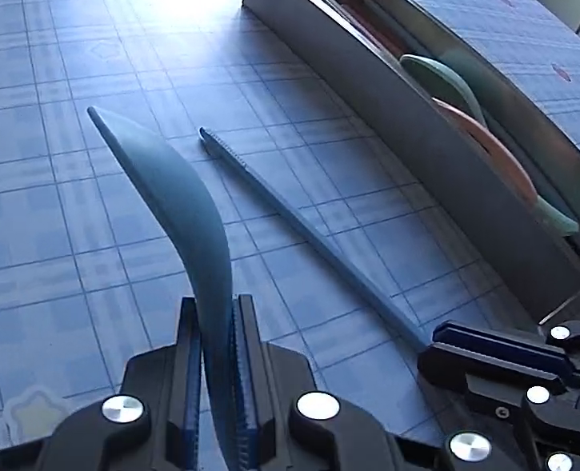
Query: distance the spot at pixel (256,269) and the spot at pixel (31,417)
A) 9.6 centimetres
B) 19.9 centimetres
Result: A
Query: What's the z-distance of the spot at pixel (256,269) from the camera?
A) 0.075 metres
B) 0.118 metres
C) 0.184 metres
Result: C
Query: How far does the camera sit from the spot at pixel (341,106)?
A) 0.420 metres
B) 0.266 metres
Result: B
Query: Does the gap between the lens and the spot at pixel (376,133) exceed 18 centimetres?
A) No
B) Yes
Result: B
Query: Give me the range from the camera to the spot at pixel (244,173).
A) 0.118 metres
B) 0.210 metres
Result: B
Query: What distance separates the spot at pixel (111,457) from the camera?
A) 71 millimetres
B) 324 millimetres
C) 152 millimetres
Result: A
